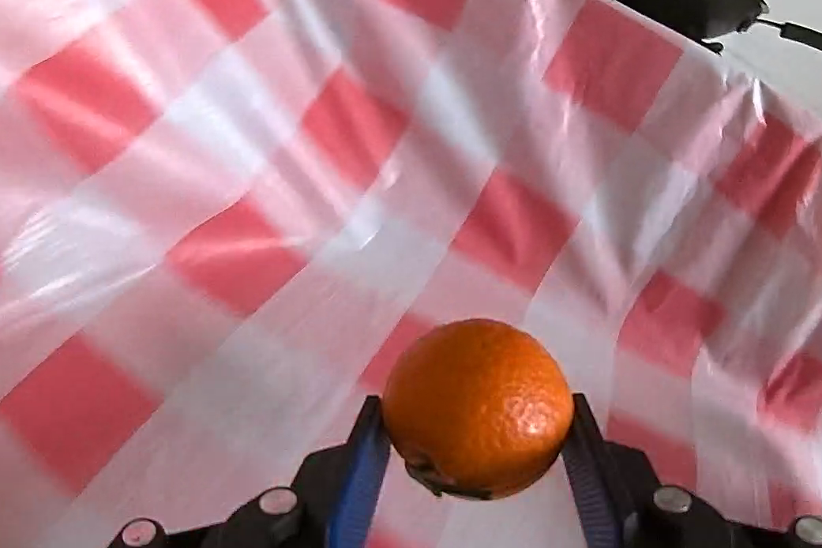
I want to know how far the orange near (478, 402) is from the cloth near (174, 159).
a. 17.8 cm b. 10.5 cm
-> a
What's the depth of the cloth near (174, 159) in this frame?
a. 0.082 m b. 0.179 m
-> b
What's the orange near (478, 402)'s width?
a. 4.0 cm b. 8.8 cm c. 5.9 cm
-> a
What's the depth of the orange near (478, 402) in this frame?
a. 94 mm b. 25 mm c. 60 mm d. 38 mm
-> a
